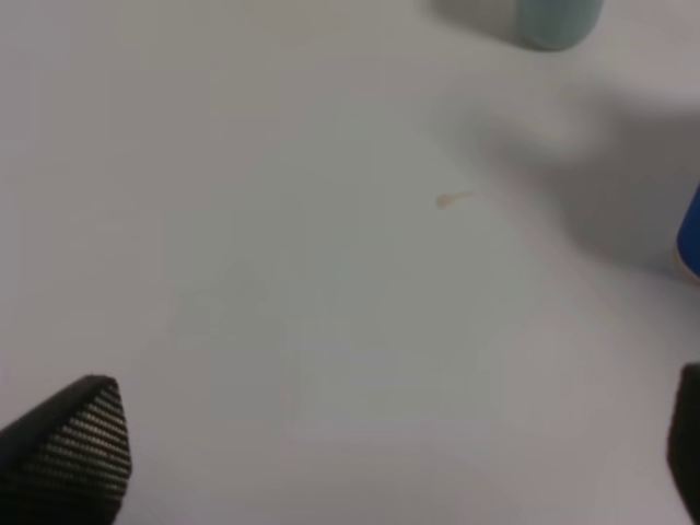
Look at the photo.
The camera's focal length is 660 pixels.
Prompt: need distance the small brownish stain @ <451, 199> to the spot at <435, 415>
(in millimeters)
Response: 152 millimetres.

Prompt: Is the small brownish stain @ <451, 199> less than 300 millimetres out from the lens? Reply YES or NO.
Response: NO.

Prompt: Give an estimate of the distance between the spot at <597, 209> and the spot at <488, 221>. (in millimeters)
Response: 71 millimetres.

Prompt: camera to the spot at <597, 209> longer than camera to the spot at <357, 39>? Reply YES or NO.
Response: NO.

